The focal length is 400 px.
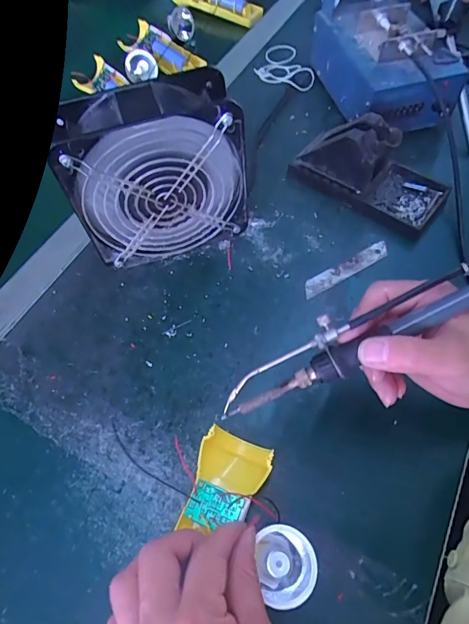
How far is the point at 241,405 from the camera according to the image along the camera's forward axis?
0.27 m

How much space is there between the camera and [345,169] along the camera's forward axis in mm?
417

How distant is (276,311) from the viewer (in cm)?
37.9

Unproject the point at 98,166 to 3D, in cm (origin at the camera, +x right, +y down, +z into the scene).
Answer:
(-10.1, -10.8, 30.0)

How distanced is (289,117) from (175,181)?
25.0 cm

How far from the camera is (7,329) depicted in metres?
0.38

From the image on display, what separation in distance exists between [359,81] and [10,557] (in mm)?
542

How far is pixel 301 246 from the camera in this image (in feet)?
1.35

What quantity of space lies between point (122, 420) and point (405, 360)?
0.22 meters

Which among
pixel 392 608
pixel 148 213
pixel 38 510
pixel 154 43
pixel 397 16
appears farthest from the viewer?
pixel 154 43

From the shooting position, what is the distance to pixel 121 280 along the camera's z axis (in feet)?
1.31

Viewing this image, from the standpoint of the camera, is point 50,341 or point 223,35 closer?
point 50,341

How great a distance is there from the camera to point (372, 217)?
419mm

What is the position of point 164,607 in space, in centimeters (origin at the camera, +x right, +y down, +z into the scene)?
(-3.5, 14.6, 20.0)

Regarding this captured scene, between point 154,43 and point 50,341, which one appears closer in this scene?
point 50,341

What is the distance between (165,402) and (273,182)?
270mm

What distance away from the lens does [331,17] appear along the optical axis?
19.08 inches

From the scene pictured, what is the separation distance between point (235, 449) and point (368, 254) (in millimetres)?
229

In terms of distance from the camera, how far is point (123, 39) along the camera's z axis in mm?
599

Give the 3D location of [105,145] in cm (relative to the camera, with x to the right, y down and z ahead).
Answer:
(-9.3, -12.1, 29.2)

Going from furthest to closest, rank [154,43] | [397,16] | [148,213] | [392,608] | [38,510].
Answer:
[154,43], [397,16], [148,213], [38,510], [392,608]

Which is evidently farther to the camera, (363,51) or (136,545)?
(363,51)

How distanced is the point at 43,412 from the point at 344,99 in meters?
0.47
